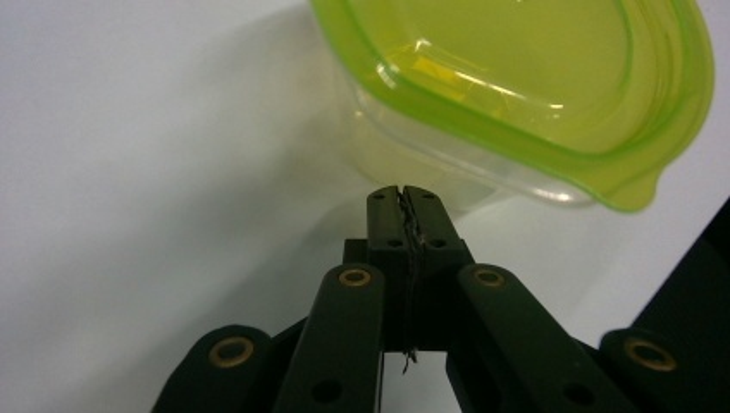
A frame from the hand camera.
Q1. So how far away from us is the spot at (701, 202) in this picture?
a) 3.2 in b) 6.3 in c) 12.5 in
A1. b)

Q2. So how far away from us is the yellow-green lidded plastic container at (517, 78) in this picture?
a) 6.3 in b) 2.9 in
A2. a)

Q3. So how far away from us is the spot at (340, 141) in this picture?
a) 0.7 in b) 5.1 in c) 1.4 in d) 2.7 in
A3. b)

